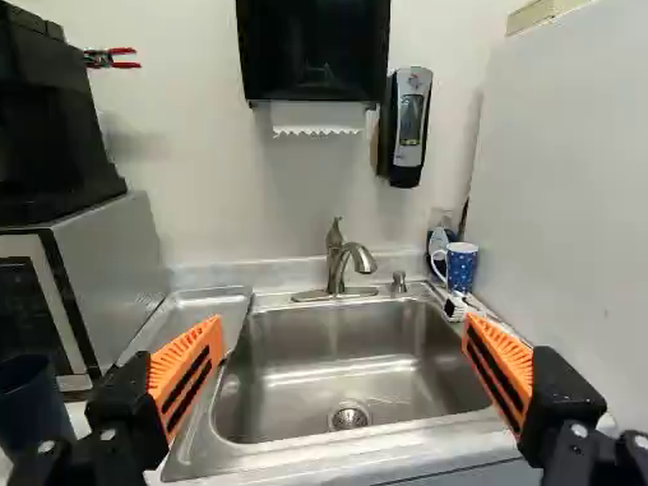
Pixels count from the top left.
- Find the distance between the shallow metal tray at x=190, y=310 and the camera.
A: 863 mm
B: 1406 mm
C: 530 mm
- A: 863 mm
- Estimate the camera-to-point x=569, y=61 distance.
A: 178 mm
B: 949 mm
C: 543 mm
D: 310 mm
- C: 543 mm
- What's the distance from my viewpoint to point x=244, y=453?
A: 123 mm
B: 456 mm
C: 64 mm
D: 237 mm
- B: 456 mm
